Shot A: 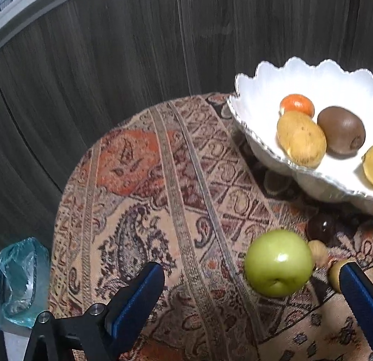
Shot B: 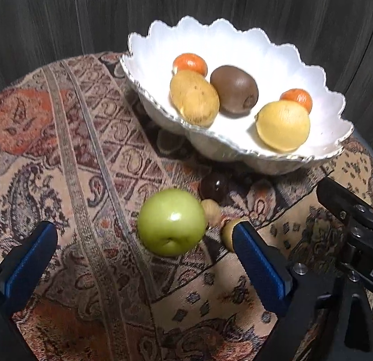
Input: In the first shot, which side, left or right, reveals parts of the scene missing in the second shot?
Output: left
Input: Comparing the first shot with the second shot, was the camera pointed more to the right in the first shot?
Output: no
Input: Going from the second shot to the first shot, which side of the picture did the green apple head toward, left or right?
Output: right
